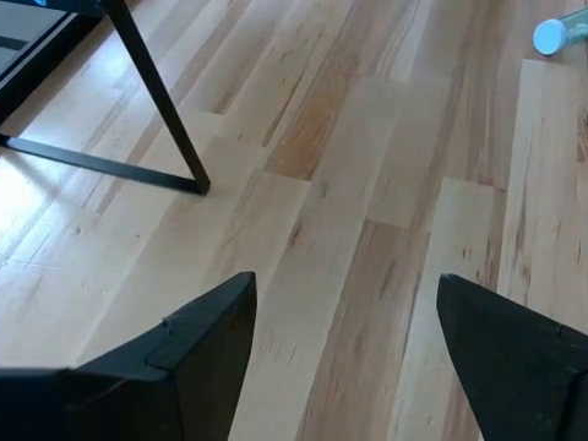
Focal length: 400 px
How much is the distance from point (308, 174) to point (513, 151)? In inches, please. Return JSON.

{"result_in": 5.8}

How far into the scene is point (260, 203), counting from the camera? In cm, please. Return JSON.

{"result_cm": 27.3}

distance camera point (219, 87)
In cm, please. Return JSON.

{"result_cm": 34.1}

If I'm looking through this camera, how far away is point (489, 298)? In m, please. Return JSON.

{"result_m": 0.086}

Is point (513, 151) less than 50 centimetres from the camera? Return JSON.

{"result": true}

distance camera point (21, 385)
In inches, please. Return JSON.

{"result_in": 1.4}

